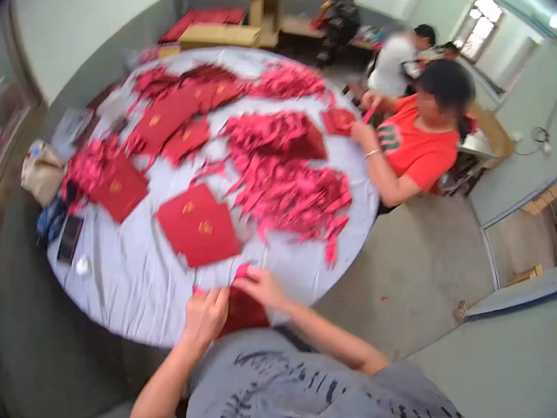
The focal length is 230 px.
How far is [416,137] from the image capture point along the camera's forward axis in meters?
0.72

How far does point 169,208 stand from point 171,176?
12.3cm

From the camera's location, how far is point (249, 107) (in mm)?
804

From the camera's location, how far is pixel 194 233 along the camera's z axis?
1.693ft

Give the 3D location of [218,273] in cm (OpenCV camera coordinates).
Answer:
(-14.6, 15.7, 52.1)

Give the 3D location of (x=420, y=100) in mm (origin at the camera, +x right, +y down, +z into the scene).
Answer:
(565, -440, 696)

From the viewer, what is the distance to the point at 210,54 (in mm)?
973

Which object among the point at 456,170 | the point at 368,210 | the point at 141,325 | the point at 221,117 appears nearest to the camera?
the point at 141,325

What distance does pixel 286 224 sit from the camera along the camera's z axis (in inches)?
23.30

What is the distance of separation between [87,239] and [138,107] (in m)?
0.57

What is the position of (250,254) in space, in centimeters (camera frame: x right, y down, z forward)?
(-7.1, 11.3, 55.6)

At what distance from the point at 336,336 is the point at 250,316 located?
19.3cm

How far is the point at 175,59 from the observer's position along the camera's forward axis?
3.024 feet

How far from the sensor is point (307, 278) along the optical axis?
548 mm

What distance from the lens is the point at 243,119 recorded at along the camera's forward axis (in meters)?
0.69

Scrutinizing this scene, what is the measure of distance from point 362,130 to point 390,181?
19.7cm

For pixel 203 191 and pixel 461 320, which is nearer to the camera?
pixel 203 191

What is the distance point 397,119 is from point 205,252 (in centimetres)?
85.0

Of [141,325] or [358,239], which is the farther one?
[358,239]

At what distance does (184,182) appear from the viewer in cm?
61.0

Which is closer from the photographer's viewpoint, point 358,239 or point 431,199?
point 358,239

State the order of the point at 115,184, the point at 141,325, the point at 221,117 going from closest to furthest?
the point at 141,325 → the point at 115,184 → the point at 221,117

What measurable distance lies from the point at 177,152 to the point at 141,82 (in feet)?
1.75
